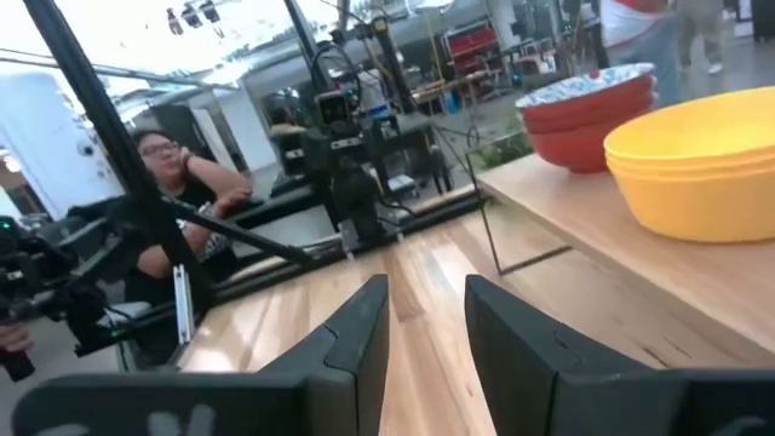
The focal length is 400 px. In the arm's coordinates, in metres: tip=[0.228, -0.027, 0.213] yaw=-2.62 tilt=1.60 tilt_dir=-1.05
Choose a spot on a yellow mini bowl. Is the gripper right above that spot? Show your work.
Yellow mini bowl: at (700, 210)
Where the gripper would land: below the picture
Offset right in the picture ≈ 0.149 m
Offset up in the picture ≈ 0.105 m
Picture right, in the arm's axes = (cos(yaw), sin(yaw)) = (cos(-2.62), sin(-2.62)) = (-0.867, -0.498)
Picture up, in the arm's axes = (-sin(yaw), cos(yaw)) = (0.498, -0.867)
Move = offset right × picture right + offset up × picture up = 0.149 × (-0.867, -0.498) + 0.105 × (0.498, -0.867) = (-0.077, -0.165) m
Goal = tip + move = (0.228, -0.027) + (-0.077, -0.165) = (0.151, -0.192) m
Distance to move = √((-0.077)² + (-0.165)²) = 0.182 m
Lined up (within 0.02 m)? 0.182 ≥ 0.02, so no
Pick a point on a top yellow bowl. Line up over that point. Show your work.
Top yellow bowl: at (700, 132)
Where the gripper would land: below the picture
Offset right in the picture ≈ 0.205 m
Offset up in the picture ≈ 0.182 m
Picture right, in the arm's axes = (cos(yaw), sin(yaw)) = (cos(-2.62), sin(-2.62)) = (-0.867, -0.498)
Picture up, in the arm's axes = (-sin(yaw), cos(yaw)) = (0.498, -0.867)
Move = offset right × picture right + offset up × picture up = 0.205 × (-0.867, -0.498) + 0.182 × (0.498, -0.867) = (-0.087, -0.260) m
Goal = tip + move = (0.228, -0.027) + (-0.087, -0.260) = (0.141, -0.287) m
Distance to move = √((-0.087)² + (-0.260)²) = 0.274 m
Lined up before moving (within 0.02 m)? 0.274 ≥ 0.02, so no
